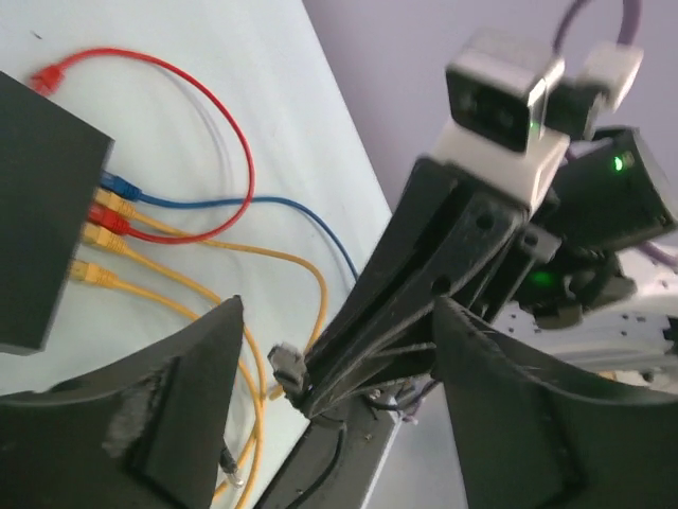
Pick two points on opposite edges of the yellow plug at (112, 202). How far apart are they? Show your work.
Real span ~ 3.1 cm
Opposite edges: (95, 193), (135, 214)
Apparent span = sqrt((135 - 95)**2 + (214 - 193)**2) = 45 px
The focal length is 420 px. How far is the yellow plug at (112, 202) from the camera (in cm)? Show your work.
Depth = focal length * real span / apparent span = 420 * 3.1 / 45 = 28.9 cm
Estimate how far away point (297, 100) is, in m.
0.595
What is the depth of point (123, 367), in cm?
8.7
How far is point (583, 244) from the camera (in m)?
0.242
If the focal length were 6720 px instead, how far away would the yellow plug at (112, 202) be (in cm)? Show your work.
Depth = focal length * real span / apparent span = 6720 * 3.1 / 45 = 462.9 cm
